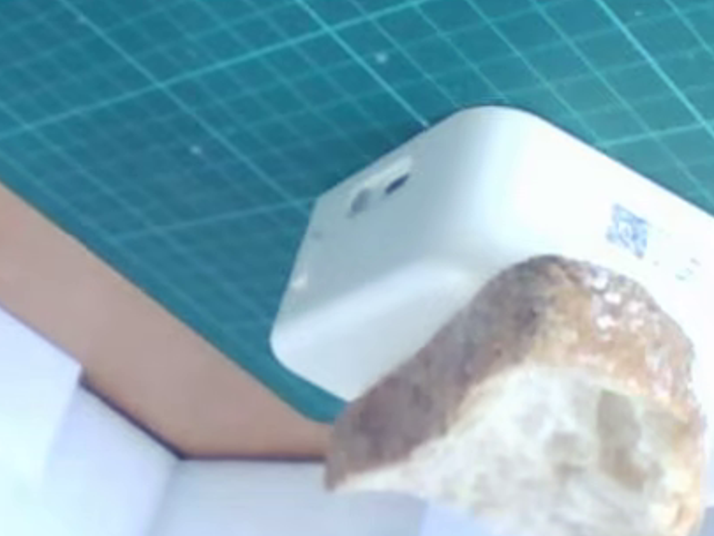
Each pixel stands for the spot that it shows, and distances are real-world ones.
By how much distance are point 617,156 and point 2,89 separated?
0.701 feet

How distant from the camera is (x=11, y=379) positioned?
0.663 meters

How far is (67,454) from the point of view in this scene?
2.289 feet

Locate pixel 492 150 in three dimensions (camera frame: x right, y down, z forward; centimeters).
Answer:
(3.9, -3.4, 39.9)

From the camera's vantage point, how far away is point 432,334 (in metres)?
0.410

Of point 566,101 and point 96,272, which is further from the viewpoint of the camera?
point 96,272

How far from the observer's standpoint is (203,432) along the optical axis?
72.5cm

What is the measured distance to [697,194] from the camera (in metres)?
0.421

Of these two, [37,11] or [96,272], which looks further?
[96,272]

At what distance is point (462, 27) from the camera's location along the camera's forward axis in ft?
1.256

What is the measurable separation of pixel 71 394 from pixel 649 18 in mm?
417

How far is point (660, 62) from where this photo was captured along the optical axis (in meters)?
0.376

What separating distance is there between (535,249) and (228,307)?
0.216 metres

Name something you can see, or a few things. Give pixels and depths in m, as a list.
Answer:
- block (457, 238): 0.386 m
- bread (536, 422): 0.386 m

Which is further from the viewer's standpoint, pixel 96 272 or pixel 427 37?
pixel 96 272

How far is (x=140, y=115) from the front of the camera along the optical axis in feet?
1.519

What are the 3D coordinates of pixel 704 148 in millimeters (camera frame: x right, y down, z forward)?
(95, -34, 403)

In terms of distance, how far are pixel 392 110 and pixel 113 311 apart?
9.75 inches
